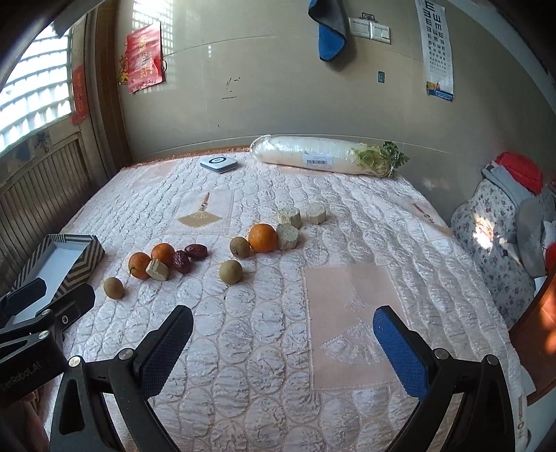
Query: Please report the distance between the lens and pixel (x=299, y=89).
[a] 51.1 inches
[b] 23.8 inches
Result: b
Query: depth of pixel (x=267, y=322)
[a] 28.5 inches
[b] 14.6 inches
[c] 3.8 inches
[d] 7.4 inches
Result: d
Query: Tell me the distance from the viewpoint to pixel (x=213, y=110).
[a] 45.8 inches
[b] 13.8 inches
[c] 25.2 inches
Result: c
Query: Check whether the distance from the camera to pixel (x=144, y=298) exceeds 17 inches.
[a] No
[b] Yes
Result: a
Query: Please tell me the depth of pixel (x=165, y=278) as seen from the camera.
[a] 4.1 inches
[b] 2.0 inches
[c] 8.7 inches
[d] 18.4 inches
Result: c
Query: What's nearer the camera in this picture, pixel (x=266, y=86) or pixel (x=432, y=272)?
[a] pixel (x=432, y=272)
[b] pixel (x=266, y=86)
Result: a
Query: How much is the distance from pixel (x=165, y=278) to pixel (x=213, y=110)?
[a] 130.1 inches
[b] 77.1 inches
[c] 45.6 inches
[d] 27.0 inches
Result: d
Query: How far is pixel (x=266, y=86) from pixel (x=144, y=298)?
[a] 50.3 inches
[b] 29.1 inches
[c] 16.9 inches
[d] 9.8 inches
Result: b
